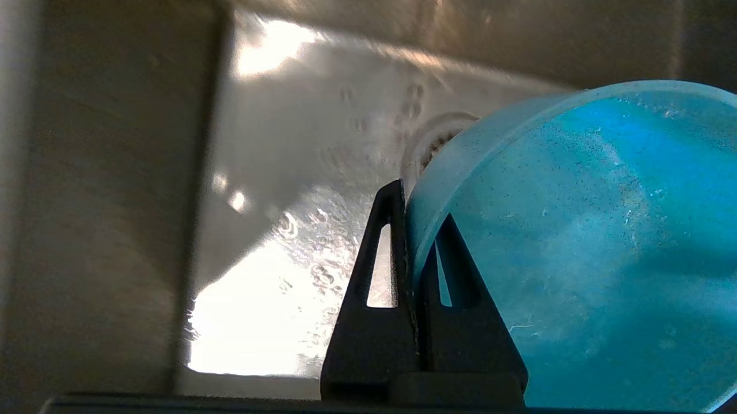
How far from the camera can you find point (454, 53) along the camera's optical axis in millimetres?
348

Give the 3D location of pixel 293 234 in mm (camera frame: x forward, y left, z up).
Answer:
(352, 70, -21)

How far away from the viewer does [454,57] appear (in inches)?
13.71

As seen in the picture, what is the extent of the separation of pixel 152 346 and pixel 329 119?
23.6 centimetres

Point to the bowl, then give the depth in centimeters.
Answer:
[575,242], 14.9 centimeters

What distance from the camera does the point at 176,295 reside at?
311mm

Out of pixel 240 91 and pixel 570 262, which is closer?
pixel 570 262

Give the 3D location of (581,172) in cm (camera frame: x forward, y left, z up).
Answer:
(13.8, -7.9, 1.5)

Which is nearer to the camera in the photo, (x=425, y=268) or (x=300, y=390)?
(x=425, y=268)

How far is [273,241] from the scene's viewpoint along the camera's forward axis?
35.0 cm

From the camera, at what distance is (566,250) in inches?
5.92

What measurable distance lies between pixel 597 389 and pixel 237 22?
35.5cm

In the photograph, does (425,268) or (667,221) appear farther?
(667,221)

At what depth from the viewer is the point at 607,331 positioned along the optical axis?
0.145m

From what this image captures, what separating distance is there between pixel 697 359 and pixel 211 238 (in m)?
0.334

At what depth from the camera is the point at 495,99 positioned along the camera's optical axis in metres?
0.368

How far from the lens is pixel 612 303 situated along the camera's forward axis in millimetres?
147

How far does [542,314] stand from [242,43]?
0.317 m
